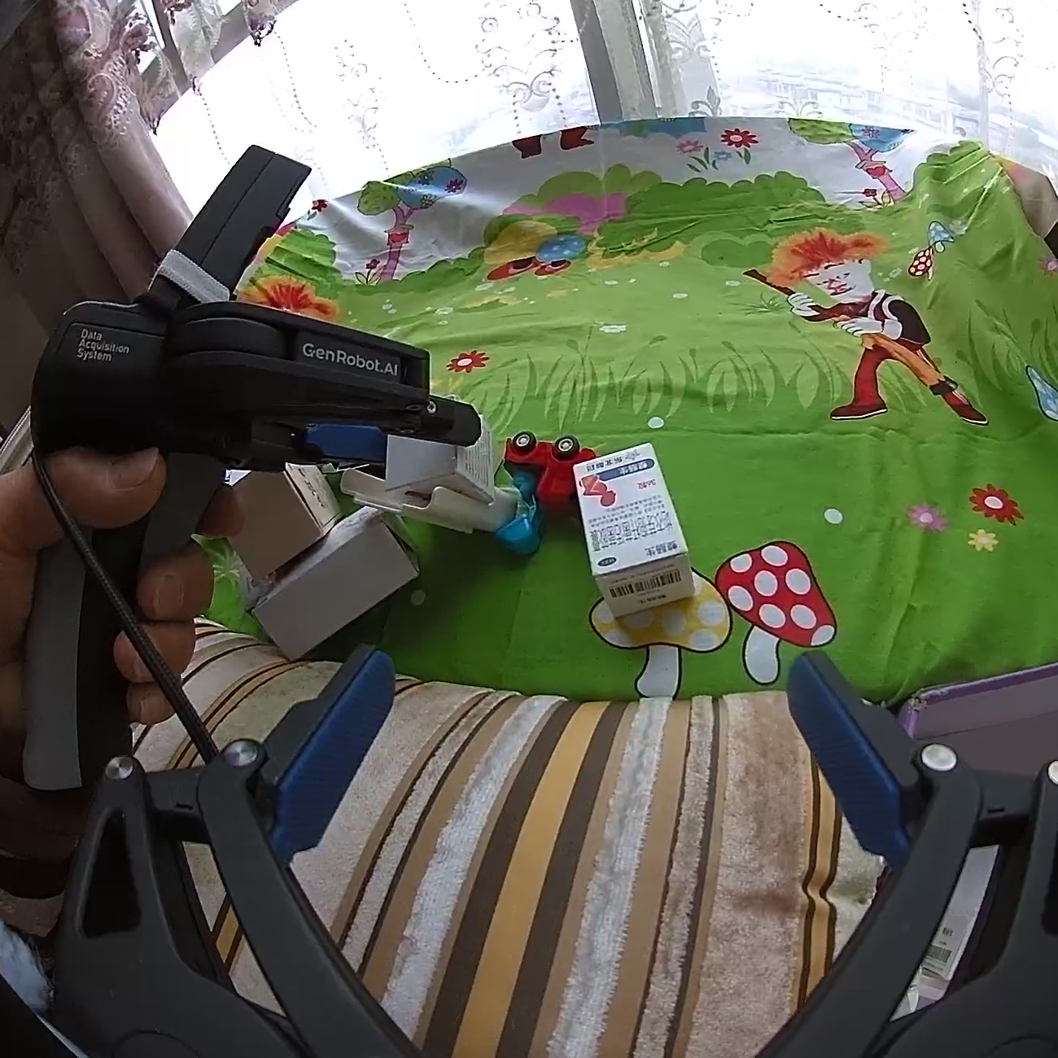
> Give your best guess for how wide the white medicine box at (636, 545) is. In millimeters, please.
41
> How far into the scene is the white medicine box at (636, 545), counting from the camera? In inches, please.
8.3
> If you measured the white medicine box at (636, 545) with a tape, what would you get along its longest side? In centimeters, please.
7.5
